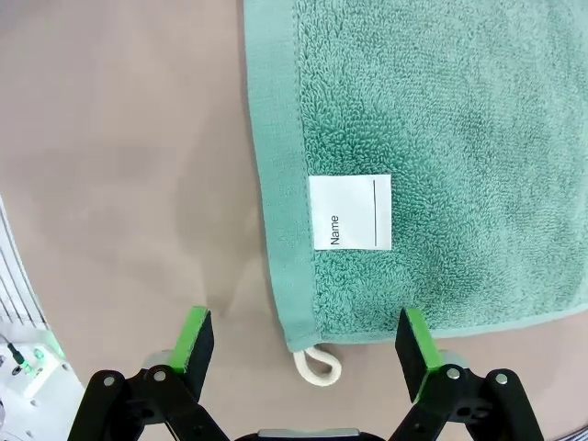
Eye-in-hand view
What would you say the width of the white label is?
The white label: about 1.3 in.
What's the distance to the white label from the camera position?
Close to 5.1 in.
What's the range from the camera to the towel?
The towel sits about 4.6 in away.
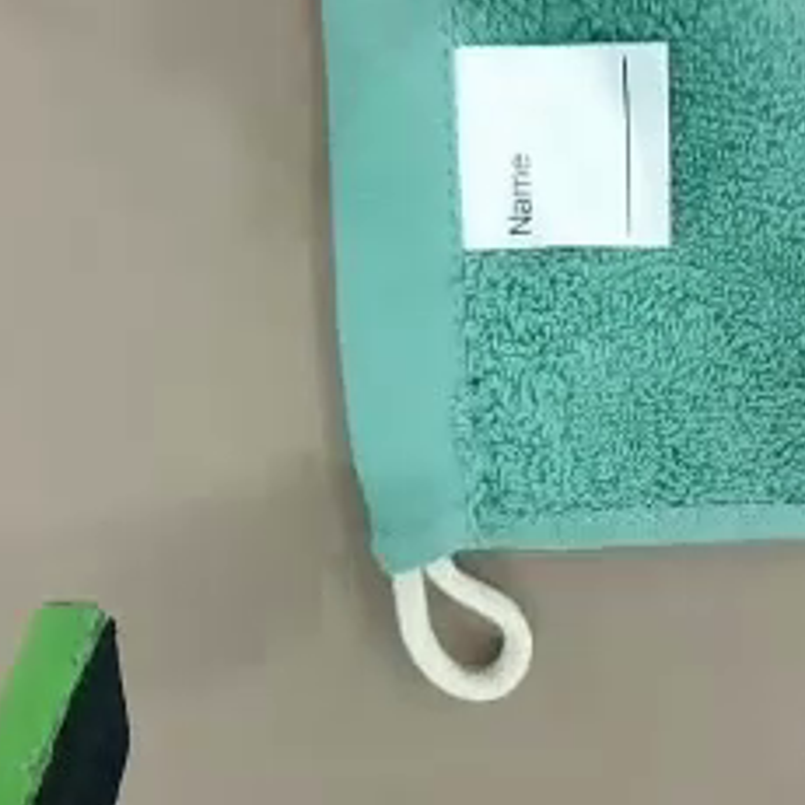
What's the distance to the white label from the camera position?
Close to 7.3 in.
